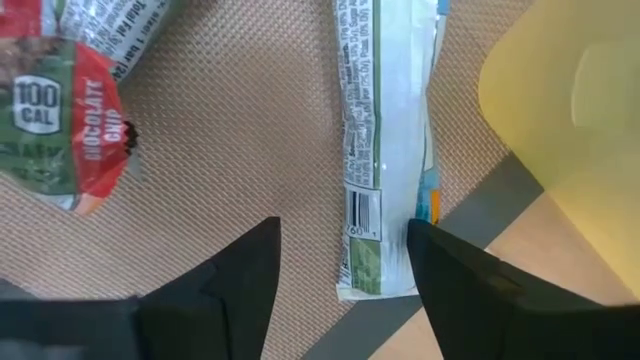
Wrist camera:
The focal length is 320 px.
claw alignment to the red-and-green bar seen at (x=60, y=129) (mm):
left by 66, then up by 41
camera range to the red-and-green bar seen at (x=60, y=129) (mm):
69
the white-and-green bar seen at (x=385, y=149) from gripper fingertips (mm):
31
